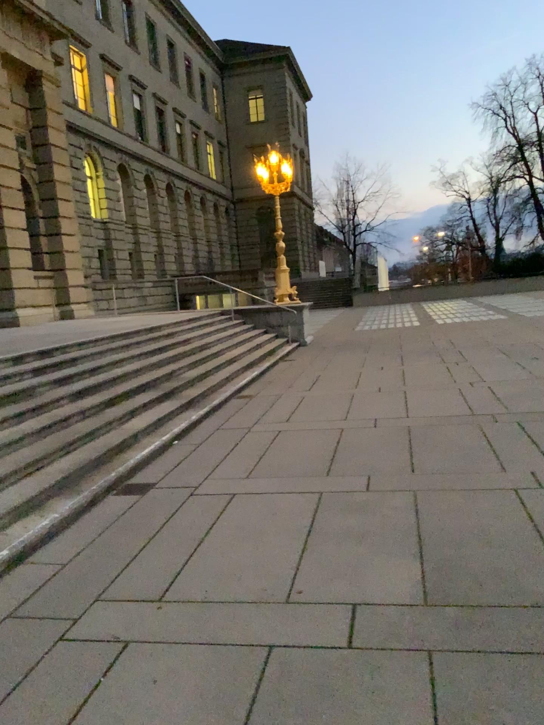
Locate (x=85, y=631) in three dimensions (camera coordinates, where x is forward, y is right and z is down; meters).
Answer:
(3.15, -0.97, 1.45)

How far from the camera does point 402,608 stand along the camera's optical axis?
3100 millimetres

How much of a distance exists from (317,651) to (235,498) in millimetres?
2161

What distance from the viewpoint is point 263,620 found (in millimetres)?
3115

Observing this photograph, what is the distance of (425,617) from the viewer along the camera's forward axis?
3002 mm

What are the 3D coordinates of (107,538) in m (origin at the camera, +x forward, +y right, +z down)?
(4.33, -1.17, 1.32)

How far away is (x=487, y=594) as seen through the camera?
124 inches

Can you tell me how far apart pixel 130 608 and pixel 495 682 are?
1910mm

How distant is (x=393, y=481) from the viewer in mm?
4918

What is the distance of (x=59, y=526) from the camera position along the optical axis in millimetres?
4551

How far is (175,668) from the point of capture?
2787mm

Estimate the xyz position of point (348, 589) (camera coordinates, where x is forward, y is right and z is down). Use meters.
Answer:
(3.35, 0.43, 1.30)

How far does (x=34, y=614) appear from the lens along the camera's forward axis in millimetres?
3373

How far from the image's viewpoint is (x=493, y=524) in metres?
3.97
